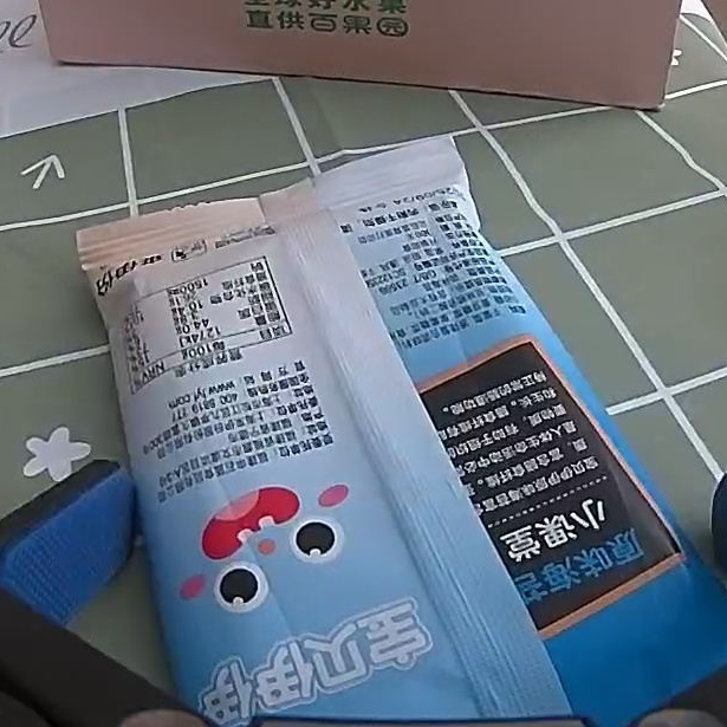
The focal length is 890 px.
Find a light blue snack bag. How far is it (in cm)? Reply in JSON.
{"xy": [394, 506], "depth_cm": 13.4}
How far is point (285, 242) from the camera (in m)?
0.177
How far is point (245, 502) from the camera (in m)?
0.136
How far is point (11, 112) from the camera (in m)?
0.250
